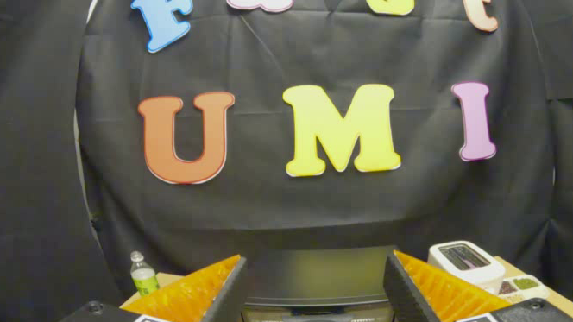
Estimate the distance that separates the toaster oven at (316, 304) and the spot at pixel (404, 151). Report lengths in centimeters. A rough figure will do.
roughly 58 centimeters
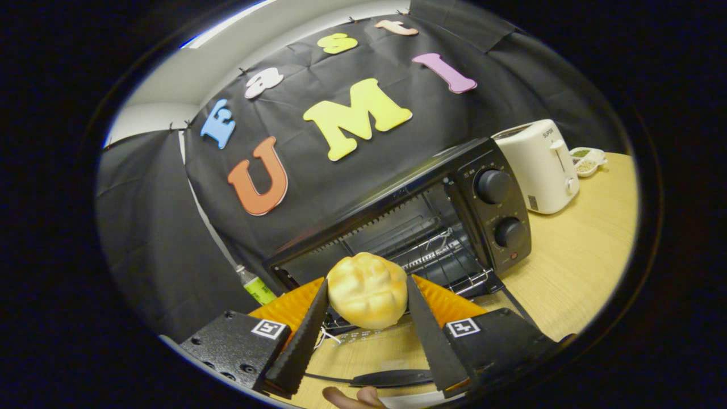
Estimate the distance that separates the green-labelled bottle at (256, 286) and the orange plate at (448, 304). Report lengths in centimeters. A rough figure will do.
roughly 47 centimeters
